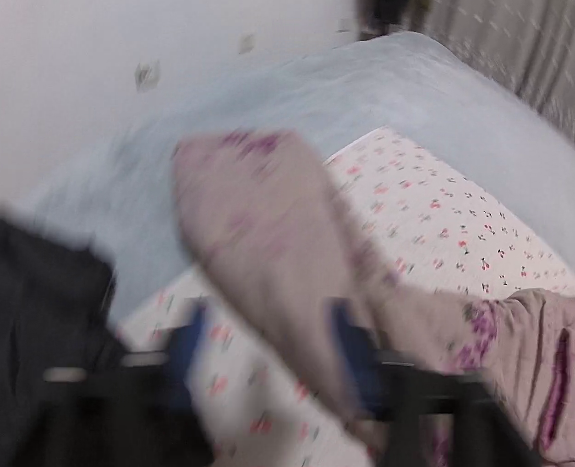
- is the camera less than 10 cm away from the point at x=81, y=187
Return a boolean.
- False
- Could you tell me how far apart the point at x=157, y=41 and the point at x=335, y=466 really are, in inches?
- 45.0 in.
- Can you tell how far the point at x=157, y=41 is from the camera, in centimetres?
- 74.2 cm.
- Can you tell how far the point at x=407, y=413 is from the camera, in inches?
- 2.2 in.
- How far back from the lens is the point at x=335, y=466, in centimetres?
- 14.2 cm.
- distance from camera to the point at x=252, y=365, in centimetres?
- 18.4 cm.
